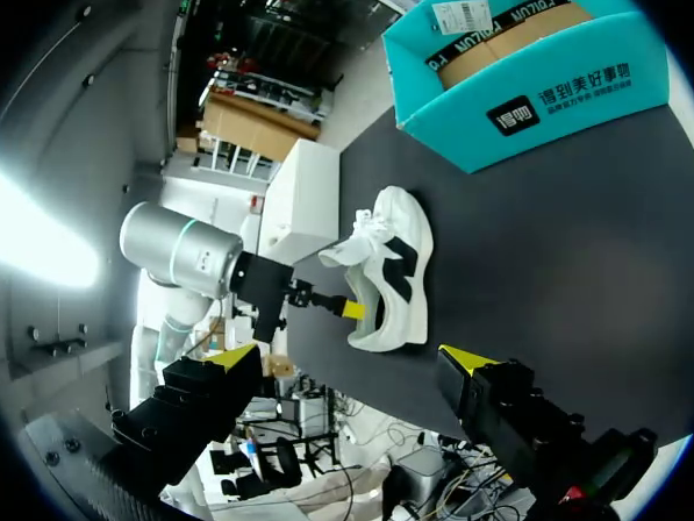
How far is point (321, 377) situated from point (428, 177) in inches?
23.26

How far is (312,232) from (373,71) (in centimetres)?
261.0

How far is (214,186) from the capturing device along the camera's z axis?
4426 millimetres

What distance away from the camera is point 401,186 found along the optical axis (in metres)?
0.480

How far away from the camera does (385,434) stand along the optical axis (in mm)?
1360

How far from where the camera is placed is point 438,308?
366 millimetres

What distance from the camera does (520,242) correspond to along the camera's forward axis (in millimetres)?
262

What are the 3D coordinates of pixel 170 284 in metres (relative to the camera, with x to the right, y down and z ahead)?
(-0.288, 0.038, 0.324)

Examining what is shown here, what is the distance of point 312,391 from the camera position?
6.431ft

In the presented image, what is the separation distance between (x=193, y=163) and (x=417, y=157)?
212.18 inches

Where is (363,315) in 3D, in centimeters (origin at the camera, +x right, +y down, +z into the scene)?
(2.3, 8.0, 35.0)

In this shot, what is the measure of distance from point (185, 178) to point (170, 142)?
92.3cm

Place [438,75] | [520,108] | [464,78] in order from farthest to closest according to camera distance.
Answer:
[438,75] > [464,78] > [520,108]

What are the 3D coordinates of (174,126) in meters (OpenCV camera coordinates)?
(-3.379, -2.634, 3.411)

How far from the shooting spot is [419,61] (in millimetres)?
360

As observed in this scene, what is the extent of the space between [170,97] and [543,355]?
494.8 centimetres

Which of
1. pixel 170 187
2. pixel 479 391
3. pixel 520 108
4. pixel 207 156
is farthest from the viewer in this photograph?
pixel 207 156

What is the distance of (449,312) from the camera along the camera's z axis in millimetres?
348

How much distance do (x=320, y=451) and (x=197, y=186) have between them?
16.562 ft

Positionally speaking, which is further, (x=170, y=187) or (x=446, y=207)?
(x=170, y=187)

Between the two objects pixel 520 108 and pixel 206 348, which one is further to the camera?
pixel 206 348

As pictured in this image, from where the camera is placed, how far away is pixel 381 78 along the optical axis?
6.624ft

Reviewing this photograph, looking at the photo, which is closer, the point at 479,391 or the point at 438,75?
the point at 479,391
